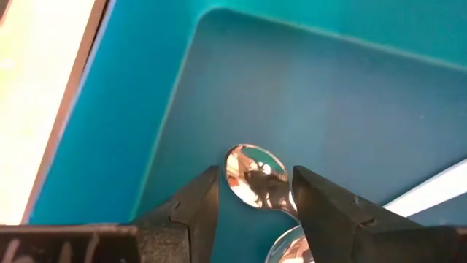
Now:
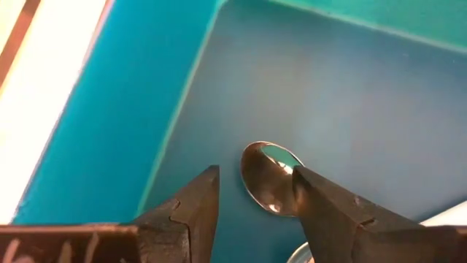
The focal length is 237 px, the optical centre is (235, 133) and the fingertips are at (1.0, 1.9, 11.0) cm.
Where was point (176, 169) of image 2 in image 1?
[167, 170]
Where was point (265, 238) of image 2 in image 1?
[251, 231]
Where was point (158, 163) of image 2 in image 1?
[150, 164]
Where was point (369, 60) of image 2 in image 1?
[335, 66]
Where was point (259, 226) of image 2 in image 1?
[244, 221]
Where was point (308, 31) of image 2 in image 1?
[280, 42]
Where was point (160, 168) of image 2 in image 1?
[152, 169]
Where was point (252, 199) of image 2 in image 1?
[236, 196]
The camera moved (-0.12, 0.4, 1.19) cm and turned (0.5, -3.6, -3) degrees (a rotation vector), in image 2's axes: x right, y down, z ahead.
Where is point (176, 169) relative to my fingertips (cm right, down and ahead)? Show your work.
In image 1: (167, 170)
Lens distortion: small
Without the rotation = (167, 170) rotated by (-0.5, 3.6, 3) degrees = (181, 168)
Disparity in x = 181 - 176 = 5 px, too small to triangulate
Depth ≈ 12.5 cm
Right of the camera = (x - centre x) * depth / focal length = (176 - 235) * 12.5 / 237 = -3.1 cm
Down from the camera = (y - centre y) * depth / focal length = (169 - 133) * 12.5 / 237 = 1.9 cm
Offset = (right, down, depth) - fingertips = (-3.1, 1.9, 12.5) - (1.0, 1.9, 11.0) = (-4.1, 0.0, 1.5) cm
Would closing now pinch that exact spot? maybe
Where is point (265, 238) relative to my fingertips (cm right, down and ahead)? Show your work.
In image 1: (251, 231)
Lens distortion: small
Without the rotation = (251, 231) rotated by (-0.5, 3.6, 3) degrees = (261, 235)
Disparity in x = 261 - 265 = -4 px, too small to triangulate
Depth ≈ 11.8 cm
Right of the camera = (x - centre x) * depth / focal length = (265 - 235) * 11.8 / 237 = 1.5 cm
Down from the camera = (y - centre y) * depth / focal length = (238 - 133) * 11.8 / 237 = 5.2 cm
Offset = (right, down, depth) - fingertips = (1.5, 5.2, 11.8) - (1.0, 1.9, 11.0) = (0.5, 3.3, 0.8) cm
Would closing now pinch that exact spot? no
